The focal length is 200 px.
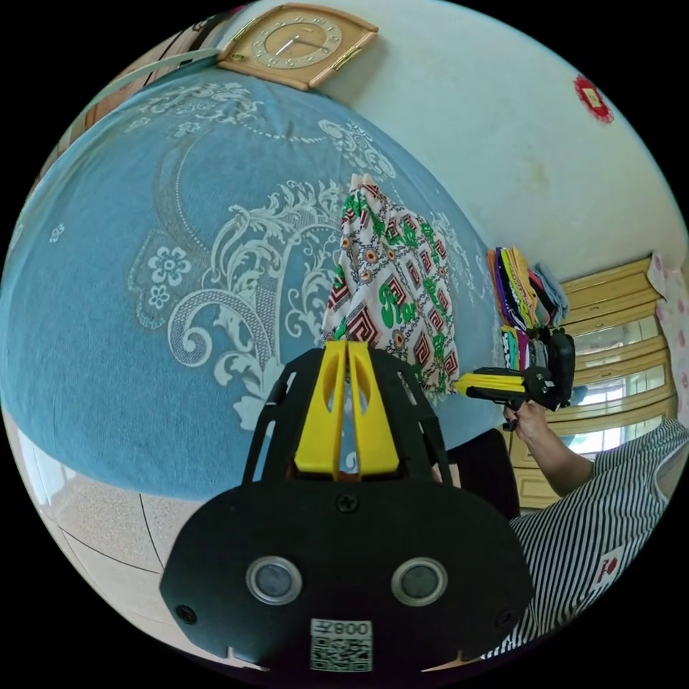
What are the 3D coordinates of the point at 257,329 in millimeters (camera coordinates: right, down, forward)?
(-102, -23, 214)

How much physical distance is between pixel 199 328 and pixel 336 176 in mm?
422

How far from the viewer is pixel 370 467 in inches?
2.43

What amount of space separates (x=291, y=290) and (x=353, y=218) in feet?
0.667

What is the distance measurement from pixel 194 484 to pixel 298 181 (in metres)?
0.469

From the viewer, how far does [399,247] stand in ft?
1.285

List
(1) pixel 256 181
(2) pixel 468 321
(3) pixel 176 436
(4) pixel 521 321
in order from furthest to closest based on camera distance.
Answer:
(4) pixel 521 321 > (2) pixel 468 321 > (1) pixel 256 181 > (3) pixel 176 436

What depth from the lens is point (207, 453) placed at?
15.6 centimetres

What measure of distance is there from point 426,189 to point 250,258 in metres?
0.866

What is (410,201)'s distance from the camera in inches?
21.26

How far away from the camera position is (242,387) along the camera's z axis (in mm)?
193

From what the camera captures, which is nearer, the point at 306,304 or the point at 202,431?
the point at 202,431

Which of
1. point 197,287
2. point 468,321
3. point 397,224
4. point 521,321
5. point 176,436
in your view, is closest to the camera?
point 176,436

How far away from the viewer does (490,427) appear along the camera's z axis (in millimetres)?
655

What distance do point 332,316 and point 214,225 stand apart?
7.94 inches

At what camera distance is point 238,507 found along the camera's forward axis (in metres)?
0.042

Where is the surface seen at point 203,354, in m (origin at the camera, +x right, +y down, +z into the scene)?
(-0.146, 0.004, 0.174)

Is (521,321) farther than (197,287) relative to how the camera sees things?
Yes

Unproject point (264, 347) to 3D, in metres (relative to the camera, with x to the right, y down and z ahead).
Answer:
(-0.093, -0.003, 0.216)

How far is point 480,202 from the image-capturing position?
902mm

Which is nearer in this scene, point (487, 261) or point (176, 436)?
point (176, 436)

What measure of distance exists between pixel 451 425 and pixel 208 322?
1.770 feet

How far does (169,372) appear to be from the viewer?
149 mm
